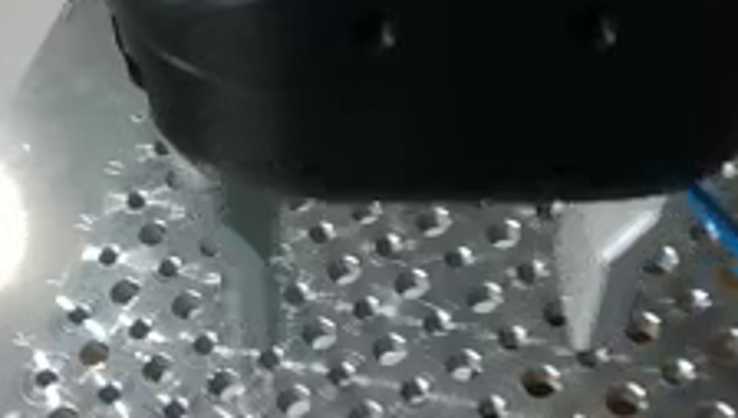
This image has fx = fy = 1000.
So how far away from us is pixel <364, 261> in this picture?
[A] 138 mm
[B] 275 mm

B

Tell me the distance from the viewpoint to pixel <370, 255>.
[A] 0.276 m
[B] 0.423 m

A

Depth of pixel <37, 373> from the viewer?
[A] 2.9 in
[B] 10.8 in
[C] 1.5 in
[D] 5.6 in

B

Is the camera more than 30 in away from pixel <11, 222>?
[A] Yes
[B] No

B

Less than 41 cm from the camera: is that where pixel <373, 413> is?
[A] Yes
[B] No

A

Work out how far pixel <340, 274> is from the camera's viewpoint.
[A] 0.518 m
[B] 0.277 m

B

